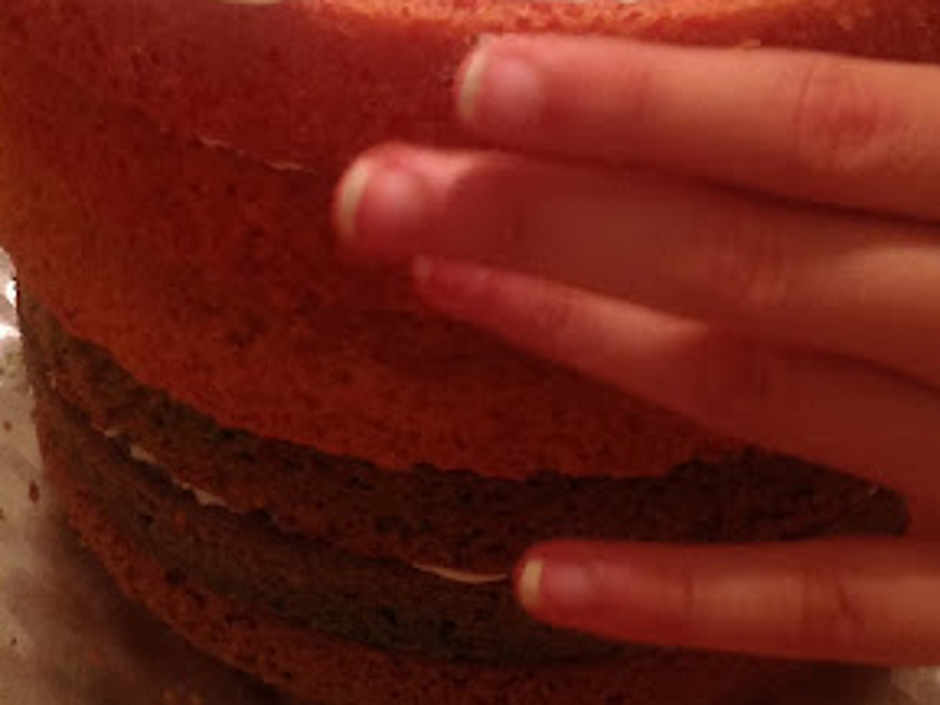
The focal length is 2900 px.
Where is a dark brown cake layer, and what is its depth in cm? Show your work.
Pixel: (438, 497)
Edge pixels: (34, 380), (895, 523)
Apparent size = √((895 - 34)² + (523 - 380)²) = 873 px
Real size ≈ 17.7 cm
Depth = focal length × real size / apparent size = 2900 × 17.7 / 873 = 58.8 cm
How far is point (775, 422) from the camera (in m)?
0.495
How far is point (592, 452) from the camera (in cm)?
55.9
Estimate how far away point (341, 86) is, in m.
0.523
